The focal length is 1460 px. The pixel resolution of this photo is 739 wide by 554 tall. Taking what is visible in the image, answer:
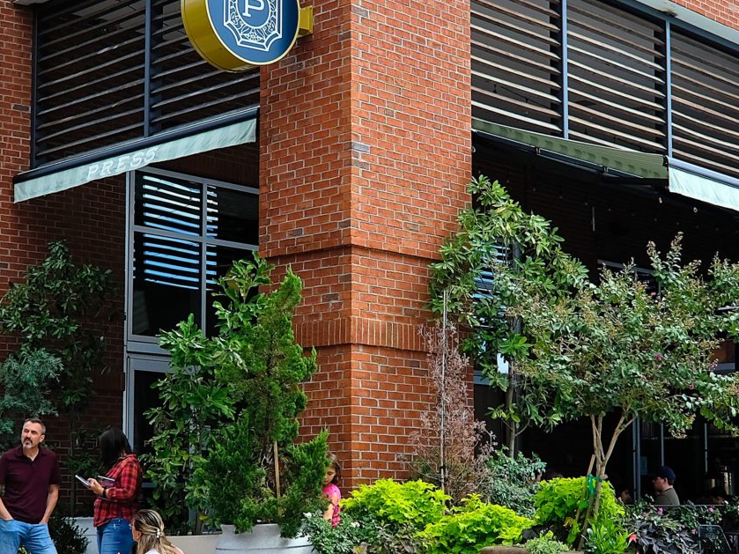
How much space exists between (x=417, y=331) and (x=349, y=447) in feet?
3.96

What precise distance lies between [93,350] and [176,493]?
290 centimetres

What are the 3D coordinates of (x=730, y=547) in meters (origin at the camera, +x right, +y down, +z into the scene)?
(3.87, 2.90, 15.59)

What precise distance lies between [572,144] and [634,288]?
4.52ft

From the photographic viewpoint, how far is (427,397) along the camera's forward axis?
11.9 meters

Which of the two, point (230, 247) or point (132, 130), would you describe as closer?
point (132, 130)

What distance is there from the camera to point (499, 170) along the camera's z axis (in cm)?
1804

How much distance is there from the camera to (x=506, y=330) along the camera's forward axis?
40.4ft

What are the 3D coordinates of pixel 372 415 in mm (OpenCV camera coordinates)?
(20, 1096, 11487)

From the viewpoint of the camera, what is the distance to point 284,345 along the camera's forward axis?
11.0 metres

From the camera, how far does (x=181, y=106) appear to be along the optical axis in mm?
13918

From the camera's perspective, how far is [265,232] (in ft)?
40.2

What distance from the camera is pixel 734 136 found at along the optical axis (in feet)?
53.8

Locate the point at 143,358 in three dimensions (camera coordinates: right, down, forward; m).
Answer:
(-2.45, 0.88, 15.70)

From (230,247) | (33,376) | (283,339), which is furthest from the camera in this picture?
(230,247)

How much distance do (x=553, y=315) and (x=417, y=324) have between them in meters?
1.16

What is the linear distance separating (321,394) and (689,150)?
619 centimetres

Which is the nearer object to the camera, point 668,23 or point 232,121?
point 232,121

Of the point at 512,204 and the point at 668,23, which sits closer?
the point at 512,204

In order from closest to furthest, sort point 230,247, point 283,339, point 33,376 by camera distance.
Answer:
1. point 283,339
2. point 33,376
3. point 230,247

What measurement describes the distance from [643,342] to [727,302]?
1158 mm

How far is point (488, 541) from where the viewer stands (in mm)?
10465

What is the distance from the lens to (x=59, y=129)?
1519cm
